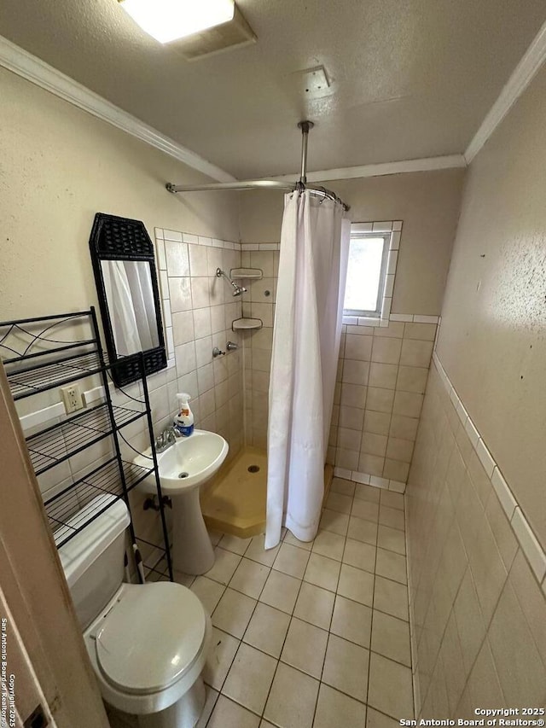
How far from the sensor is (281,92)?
104 centimetres

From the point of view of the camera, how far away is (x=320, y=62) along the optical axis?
35.5 inches

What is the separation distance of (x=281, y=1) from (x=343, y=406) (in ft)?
6.62

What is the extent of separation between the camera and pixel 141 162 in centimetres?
131

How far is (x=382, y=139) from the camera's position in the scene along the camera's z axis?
4.61 feet

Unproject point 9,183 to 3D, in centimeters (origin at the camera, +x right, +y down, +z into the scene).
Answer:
(-82, -56, 88)

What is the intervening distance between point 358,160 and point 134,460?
2.08 m

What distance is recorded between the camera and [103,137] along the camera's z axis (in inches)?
45.1

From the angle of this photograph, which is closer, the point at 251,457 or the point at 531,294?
the point at 531,294

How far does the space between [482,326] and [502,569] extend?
0.74 m

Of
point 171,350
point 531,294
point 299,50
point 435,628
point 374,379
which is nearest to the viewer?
point 531,294

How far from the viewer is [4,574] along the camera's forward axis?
0.37 metres

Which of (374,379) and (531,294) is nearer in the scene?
(531,294)

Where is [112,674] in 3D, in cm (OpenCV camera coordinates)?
(-51, 99, 90)

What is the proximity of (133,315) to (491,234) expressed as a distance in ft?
4.99

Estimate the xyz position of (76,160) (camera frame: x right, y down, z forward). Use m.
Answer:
(-0.74, -0.76, 1.06)

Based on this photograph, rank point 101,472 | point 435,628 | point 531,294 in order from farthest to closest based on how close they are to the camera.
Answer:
1. point 101,472
2. point 435,628
3. point 531,294

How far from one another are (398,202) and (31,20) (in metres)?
1.73

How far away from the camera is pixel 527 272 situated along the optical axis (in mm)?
735

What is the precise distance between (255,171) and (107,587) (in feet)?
7.71

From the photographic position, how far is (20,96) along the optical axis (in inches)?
34.8

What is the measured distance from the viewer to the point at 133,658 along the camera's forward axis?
93 centimetres

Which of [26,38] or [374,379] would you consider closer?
[26,38]
